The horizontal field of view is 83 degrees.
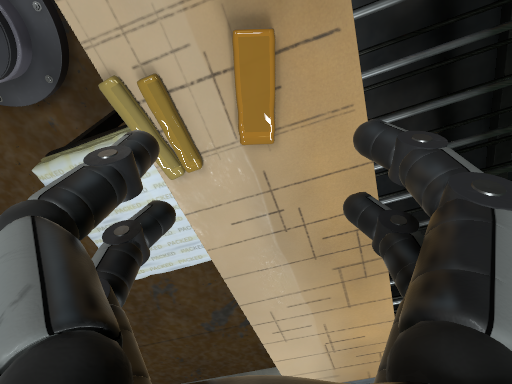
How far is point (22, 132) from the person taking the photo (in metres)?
1.141

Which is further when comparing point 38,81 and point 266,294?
point 38,81

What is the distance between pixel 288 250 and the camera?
419 millimetres

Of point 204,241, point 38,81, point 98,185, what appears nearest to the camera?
point 98,185

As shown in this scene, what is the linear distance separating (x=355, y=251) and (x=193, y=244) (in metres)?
0.397

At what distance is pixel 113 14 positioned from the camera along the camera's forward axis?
25.9 cm

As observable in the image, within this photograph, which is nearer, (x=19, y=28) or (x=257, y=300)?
(x=257, y=300)

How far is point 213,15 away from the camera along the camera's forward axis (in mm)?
260

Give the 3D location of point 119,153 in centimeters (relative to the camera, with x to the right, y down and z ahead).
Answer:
(-4.9, -1.4, 10.2)

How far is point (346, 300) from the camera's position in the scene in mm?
483

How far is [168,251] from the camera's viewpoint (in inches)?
27.38

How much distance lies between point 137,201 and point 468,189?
626 millimetres

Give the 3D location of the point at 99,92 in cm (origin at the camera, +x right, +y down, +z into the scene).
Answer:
(-57.6, -36.6, 105.8)

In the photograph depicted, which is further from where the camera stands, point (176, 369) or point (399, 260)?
point (176, 369)

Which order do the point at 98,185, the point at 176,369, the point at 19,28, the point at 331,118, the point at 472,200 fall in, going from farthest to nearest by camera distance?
the point at 176,369
the point at 19,28
the point at 331,118
the point at 98,185
the point at 472,200

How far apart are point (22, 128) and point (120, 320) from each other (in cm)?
139.2

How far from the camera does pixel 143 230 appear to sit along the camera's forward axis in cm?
12.8

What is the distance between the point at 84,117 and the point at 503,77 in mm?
1274

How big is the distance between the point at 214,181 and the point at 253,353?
2047 mm

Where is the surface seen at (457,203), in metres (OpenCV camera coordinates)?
(0.049, 0.003, 0.069)

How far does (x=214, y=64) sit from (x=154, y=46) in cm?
5.8

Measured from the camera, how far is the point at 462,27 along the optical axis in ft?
1.966

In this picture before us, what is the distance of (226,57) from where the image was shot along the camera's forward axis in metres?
0.279
